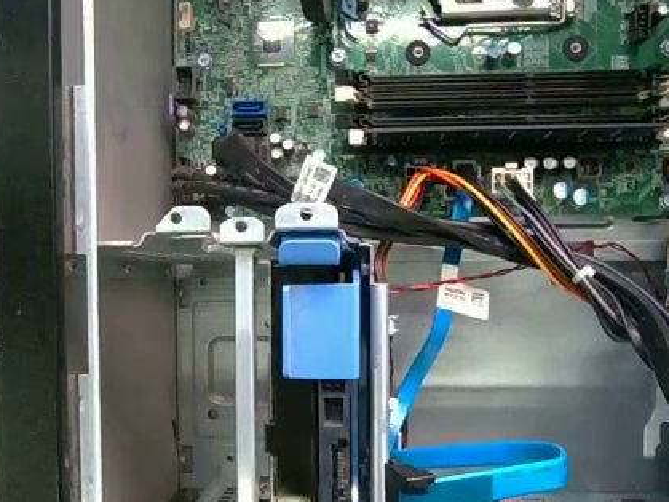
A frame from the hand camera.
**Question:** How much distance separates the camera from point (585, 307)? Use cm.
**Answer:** 32.6 cm

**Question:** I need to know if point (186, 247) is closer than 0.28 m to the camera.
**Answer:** Yep

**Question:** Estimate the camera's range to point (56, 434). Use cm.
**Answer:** 15.6 cm

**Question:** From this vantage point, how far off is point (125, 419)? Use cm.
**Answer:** 24.2 cm

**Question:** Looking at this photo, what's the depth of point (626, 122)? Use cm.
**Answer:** 30.3 cm

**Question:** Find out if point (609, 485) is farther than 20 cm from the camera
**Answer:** Yep

